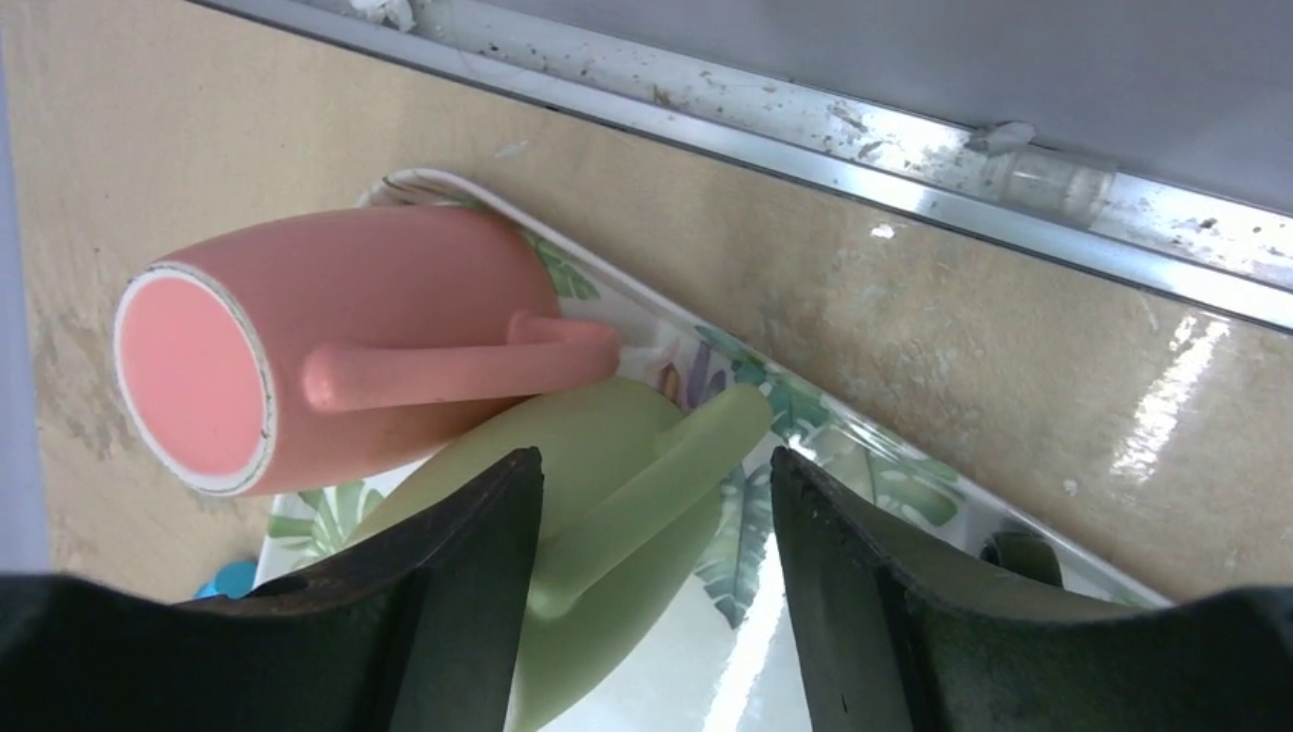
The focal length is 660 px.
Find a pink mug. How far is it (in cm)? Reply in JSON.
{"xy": [330, 336], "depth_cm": 15.1}
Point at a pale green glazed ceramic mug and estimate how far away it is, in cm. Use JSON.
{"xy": [621, 549], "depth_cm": 14.1}
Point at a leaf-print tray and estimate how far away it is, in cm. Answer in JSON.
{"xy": [725, 626], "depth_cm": 23.3}
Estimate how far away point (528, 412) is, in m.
0.18
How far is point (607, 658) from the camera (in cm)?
15.7
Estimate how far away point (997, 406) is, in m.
0.19
